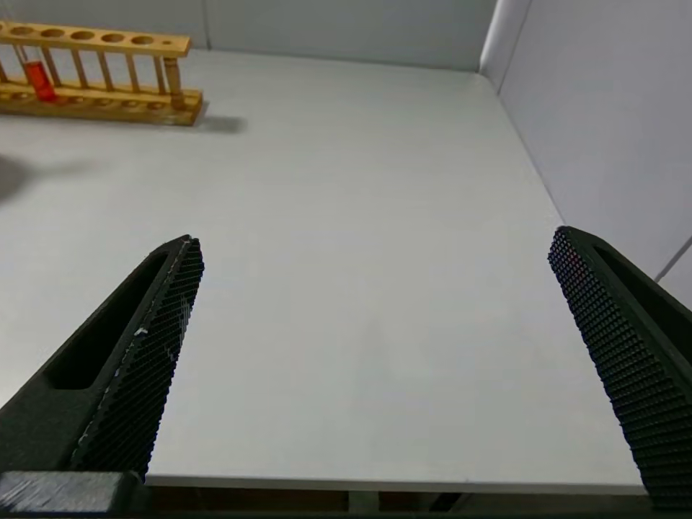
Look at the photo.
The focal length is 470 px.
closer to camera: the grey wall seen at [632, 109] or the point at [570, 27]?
the grey wall seen at [632, 109]

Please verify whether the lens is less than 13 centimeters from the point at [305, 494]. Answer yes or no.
no

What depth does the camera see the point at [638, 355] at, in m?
0.088 meters

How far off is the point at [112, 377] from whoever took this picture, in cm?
7.8 centimeters

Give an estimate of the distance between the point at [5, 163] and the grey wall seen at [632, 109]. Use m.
0.568 meters

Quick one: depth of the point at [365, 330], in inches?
13.6 inches

